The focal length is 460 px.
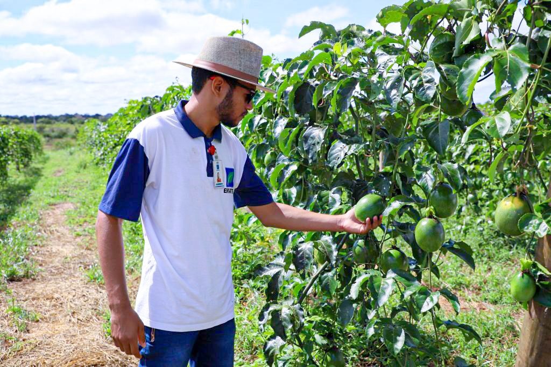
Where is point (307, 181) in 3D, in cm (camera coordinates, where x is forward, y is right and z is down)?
(217, 15, -1)

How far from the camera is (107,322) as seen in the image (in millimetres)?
3463

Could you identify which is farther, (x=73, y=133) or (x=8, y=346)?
(x=73, y=133)

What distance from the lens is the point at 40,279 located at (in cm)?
457

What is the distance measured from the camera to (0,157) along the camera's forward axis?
11.2m

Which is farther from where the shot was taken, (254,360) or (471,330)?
(254,360)

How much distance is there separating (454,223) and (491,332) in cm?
263

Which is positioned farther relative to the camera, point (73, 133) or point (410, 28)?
point (73, 133)

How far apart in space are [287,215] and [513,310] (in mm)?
2299

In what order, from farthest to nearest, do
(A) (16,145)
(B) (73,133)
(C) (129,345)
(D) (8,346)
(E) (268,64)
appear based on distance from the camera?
1. (B) (73,133)
2. (A) (16,145)
3. (D) (8,346)
4. (E) (268,64)
5. (C) (129,345)

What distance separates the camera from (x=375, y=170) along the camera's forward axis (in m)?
1.84

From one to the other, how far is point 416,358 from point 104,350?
2.04 meters

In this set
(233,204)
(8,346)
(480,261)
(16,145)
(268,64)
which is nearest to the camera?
(233,204)

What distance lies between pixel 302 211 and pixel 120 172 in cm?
76

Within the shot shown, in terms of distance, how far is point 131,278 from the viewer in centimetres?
440

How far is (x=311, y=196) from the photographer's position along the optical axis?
2.13 m

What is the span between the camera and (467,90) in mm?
1128

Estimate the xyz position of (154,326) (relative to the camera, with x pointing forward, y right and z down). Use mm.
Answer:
(1566, -416, 491)

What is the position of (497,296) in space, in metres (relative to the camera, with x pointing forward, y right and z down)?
(3.52, 1.71, 0.87)

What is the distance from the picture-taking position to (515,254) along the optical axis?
14.5 ft

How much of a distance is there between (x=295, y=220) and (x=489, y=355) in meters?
1.69

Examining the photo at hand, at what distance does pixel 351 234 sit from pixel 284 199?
38 centimetres

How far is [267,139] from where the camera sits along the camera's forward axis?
2.42 metres
